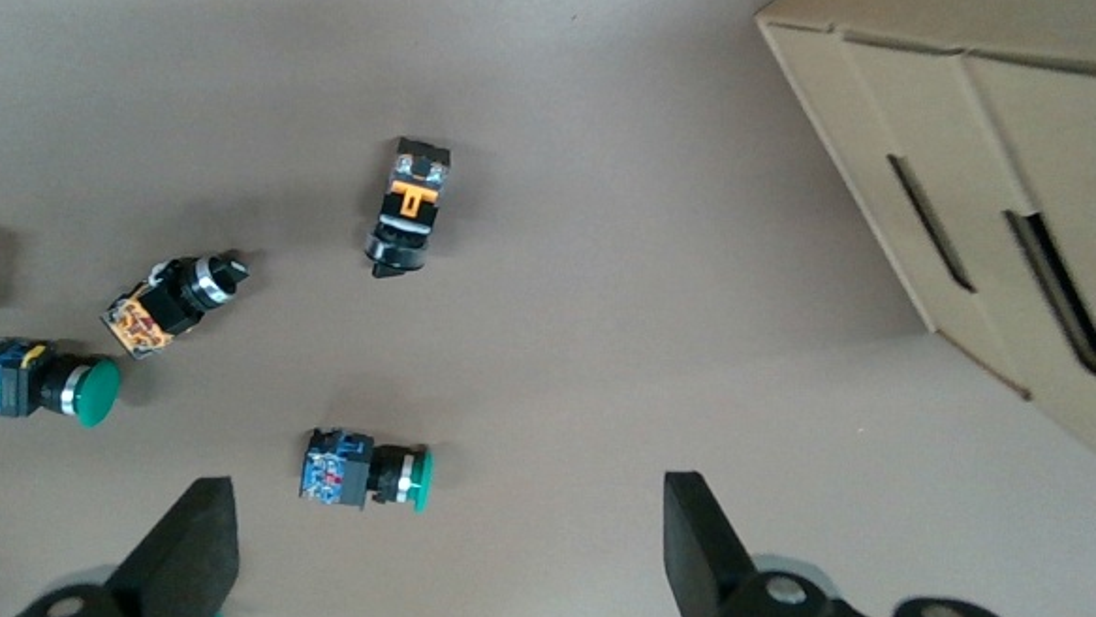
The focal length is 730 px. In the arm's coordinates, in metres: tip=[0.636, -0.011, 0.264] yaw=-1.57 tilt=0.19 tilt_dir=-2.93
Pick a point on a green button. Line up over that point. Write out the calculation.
Green button: pixel (361, 471)
Spot straight below the gripper: (455, 186)
Error right in the picture ≈ -0.063 m
Error up in the picture ≈ -0.171 m
Picture right, in the arm's axes = (cos(yaw), sin(yaw)) = (cos(-1.57), sin(-1.57)) = (0.001, -1.000)
Picture up, in the arm's axes = (-sin(yaw), cos(yaw)) = (1.000, 0.001)
Move = error right · picture right + error up · picture up = -0.063 · (0.001, -1.000) + (-0.171) · (1.000, 0.001) = (-0.171, 0.063) m
Goal = tip + move = (0.636, -0.011) + (-0.171, 0.063) = (0.465, 0.052) m
Length of the move = √((-0.171)² + 0.063²) = 0.182 m
Lined up to begin with (within 0.02 m)? 0.182 ≥ 0.02, so no
